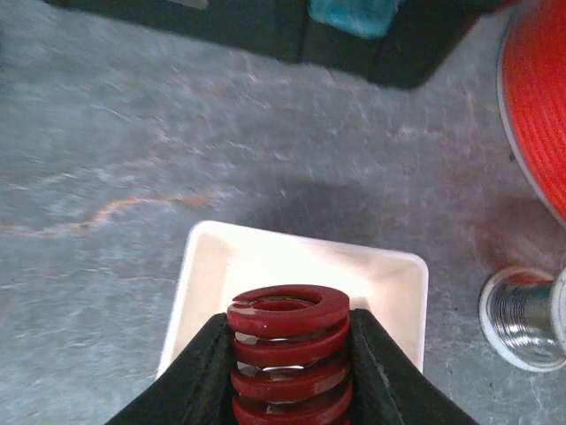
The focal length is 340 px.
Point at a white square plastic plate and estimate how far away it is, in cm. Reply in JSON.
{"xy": [218, 265], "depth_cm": 19.1}
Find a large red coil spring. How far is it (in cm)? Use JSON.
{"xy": [292, 380], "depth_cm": 7.3}
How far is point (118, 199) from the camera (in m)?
0.230
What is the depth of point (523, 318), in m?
0.195
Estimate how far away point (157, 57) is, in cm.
26.0
